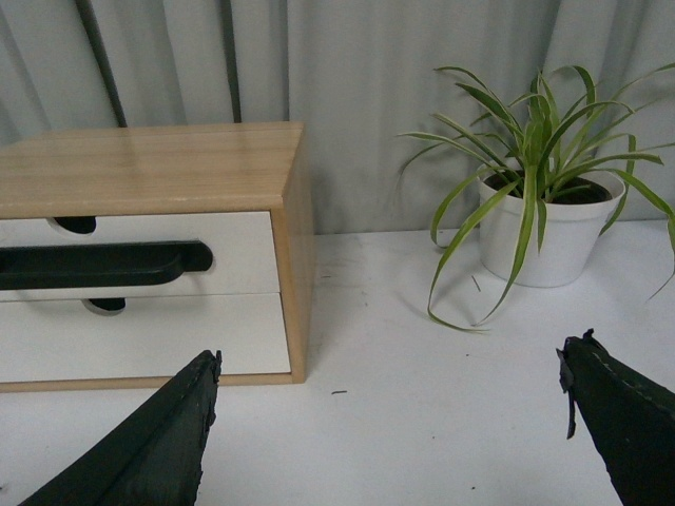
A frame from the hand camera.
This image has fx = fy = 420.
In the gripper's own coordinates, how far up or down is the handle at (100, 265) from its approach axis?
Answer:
Down by 10.3 cm
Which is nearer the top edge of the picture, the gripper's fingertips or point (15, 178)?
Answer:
Point (15, 178)
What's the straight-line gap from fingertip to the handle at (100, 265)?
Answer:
Approximately 30.8 cm
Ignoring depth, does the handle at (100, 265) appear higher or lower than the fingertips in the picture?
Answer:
Higher
